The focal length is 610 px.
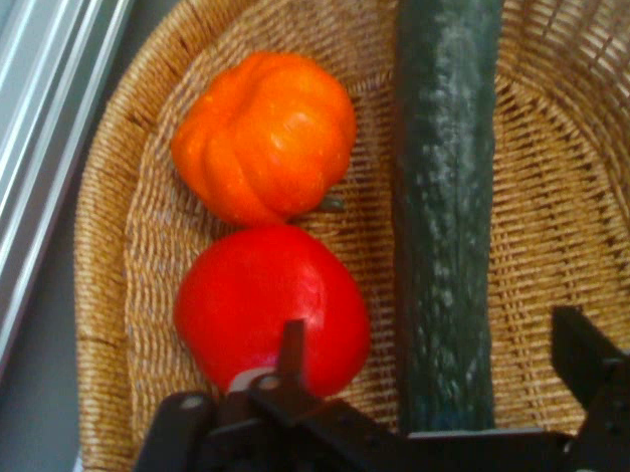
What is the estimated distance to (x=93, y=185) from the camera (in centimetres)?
26.2

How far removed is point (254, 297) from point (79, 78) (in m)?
0.227

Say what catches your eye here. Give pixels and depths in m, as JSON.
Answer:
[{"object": "wicker basket", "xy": [116, 296], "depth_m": 0.263}, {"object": "red tomato", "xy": [266, 306], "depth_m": 0.215}, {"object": "orange tomato", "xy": [263, 135], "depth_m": 0.239}, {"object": "dark green cucumber", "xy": [443, 216], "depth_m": 0.192}]

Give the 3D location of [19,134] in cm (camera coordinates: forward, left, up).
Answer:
(36.2, 17.4, 6.0)

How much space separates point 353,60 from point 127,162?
119mm

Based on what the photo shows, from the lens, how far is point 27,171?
35.6 centimetres

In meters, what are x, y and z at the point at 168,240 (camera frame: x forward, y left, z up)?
(0.284, 0.068, -0.002)

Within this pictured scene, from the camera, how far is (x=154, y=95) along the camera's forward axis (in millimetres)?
276

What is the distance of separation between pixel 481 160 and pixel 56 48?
0.950 feet

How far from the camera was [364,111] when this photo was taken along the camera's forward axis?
0.301m

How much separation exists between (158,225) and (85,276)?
1.69 inches

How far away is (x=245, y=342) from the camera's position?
8.42 inches

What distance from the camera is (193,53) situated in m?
0.278

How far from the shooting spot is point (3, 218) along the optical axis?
0.350 metres

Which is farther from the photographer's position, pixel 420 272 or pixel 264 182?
pixel 264 182

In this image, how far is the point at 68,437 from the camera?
32.3cm

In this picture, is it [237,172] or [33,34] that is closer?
[237,172]

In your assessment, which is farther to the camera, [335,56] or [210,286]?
[335,56]
